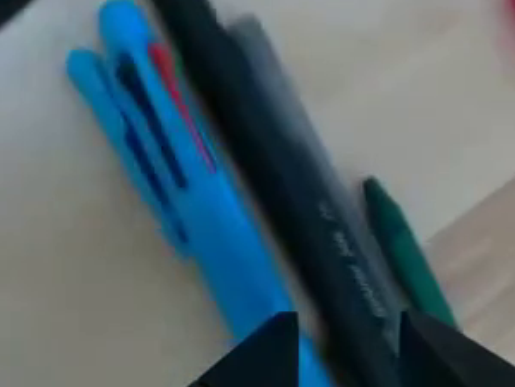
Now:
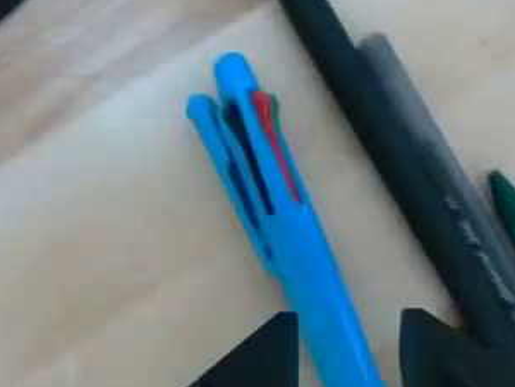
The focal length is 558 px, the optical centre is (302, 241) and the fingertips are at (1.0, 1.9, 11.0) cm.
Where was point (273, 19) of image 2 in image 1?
out of view
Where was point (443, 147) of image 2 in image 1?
[317, 148]
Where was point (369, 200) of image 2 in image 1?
[239, 201]
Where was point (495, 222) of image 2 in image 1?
[368, 232]
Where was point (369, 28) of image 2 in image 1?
[240, 10]
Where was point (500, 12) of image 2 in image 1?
[378, 11]
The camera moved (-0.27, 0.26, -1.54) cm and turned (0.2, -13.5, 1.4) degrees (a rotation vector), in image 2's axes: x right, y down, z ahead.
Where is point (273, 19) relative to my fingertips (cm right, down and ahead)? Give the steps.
In image 1: out of view, so can't triangulate
Estimated depth ~ 13.3 cm
Right of the camera = (x - centre x) * depth / focal length = (273 - 302) * 13.3 / 558 = -0.7 cm
Down from the camera = (y - centre y) * depth / focal length = (19 - 241) * 13.3 / 558 = -5.3 cm
Offset = (right, down, depth) - fingertips = (-0.7, -5.3, 13.3) - (1.0, 1.9, 11.0) = (-1.7, -7.2, 2.3) cm
Between the fingers? no
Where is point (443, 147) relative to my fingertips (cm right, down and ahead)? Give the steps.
In image 1: (317, 148)
Lens distortion: small
With the camera's turn undone = (317, 148) rotated by (-0.2, 13.5, -1.4) degrees = (449, 145)
Parallax in x = 449 - 443 = 6 px, too small to triangulate
Estimated depth ~ 13.9 cm
Right of the camera = (x - centre x) * depth / focal length = (443 - 302) * 13.9 / 558 = 3.5 cm
Down from the camera = (y - centre y) * depth / focal length = (147 - 241) * 13.9 / 558 = -2.3 cm
Offset = (right, down, depth) - fingertips = (3.5, -2.3, 13.9) - (1.0, 1.9, 11.0) = (2.5, -4.2, 2.9) cm
Between the fingers? no
